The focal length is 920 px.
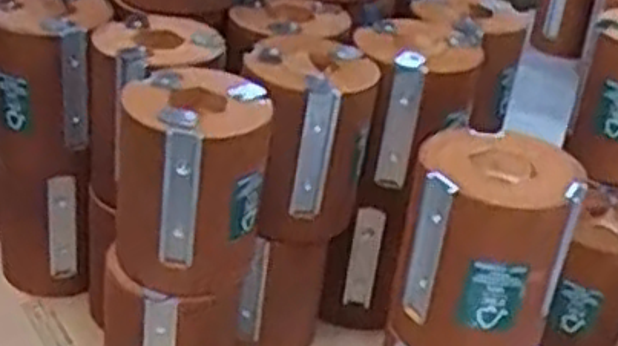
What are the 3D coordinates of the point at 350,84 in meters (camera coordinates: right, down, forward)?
(0.023, -0.050, 0.529)

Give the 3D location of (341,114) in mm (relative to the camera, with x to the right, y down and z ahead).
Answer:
(18, -33, 525)

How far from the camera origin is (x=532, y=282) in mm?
457

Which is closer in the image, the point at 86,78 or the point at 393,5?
the point at 86,78

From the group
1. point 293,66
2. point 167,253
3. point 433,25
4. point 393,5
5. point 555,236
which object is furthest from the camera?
point 393,5

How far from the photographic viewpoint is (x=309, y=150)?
1.734 ft

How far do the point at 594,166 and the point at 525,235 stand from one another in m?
0.246

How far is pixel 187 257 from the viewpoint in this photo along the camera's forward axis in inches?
19.26

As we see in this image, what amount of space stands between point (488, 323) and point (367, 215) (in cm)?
15.9

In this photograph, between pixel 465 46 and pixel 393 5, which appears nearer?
pixel 465 46

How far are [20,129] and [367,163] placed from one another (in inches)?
8.91

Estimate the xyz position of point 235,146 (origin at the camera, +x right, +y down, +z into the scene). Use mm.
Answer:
(-37, -14, 462)

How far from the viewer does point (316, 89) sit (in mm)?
510

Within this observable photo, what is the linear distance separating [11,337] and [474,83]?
13.76 inches

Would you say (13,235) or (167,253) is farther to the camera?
(13,235)

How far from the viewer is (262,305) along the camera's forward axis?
0.582 meters

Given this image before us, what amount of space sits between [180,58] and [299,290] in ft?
0.543

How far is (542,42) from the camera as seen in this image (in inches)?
44.92

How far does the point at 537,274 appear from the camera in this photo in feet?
1.493

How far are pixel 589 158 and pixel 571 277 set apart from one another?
101 mm

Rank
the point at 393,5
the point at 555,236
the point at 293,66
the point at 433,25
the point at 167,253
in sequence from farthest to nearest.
the point at 393,5, the point at 433,25, the point at 293,66, the point at 167,253, the point at 555,236

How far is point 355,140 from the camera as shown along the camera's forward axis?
0.543 m

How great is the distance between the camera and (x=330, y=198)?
0.557 m
